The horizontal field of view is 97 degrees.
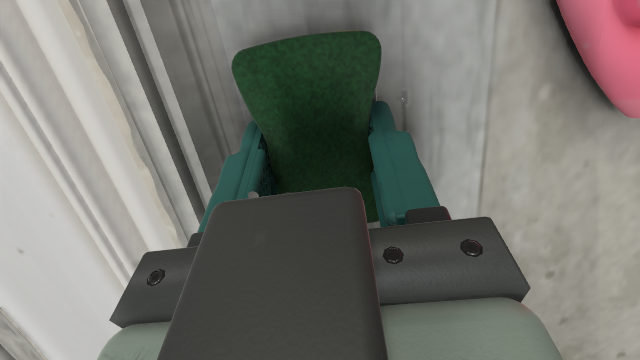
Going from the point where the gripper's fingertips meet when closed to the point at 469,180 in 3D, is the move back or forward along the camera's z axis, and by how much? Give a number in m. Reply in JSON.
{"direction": "forward", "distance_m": 0.021}

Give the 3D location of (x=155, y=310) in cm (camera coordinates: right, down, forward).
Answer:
(-3.9, 3.1, 6.8)

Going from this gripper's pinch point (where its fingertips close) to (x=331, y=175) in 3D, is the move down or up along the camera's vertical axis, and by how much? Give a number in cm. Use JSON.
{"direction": "down", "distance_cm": 2.3}

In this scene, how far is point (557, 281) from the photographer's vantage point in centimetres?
20.9

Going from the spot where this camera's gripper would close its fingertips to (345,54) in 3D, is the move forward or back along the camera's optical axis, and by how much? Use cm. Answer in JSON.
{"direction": "back", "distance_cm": 3.7}

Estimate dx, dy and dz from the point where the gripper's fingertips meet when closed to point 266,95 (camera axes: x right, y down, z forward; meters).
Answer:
(-0.024, -0.012, -0.028)

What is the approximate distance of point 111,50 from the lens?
0.387 feet

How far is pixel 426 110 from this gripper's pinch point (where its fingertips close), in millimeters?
61

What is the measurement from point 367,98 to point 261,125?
1.99 inches

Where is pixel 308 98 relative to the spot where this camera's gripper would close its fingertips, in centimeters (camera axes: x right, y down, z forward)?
(-0.5, -1.1, -2.9)

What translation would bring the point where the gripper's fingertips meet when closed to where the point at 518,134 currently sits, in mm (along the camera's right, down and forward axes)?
(113, 0, 7)

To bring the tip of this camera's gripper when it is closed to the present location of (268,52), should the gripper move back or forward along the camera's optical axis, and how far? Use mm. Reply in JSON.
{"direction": "back", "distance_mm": 36}

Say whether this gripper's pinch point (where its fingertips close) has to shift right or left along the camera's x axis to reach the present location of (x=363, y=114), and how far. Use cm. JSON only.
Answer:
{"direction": "right", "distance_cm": 2.0}

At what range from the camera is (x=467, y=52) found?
0.14m

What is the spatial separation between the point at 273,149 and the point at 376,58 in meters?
0.06

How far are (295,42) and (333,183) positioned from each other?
6.7 centimetres

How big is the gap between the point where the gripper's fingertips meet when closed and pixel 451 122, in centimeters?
7.5

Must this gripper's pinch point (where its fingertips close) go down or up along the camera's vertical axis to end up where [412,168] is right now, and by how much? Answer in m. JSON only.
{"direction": "down", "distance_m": 0.022}

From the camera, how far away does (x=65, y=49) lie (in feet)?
0.38

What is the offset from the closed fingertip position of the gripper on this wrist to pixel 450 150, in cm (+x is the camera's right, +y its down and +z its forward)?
(7.7, 0.8, 1.3)
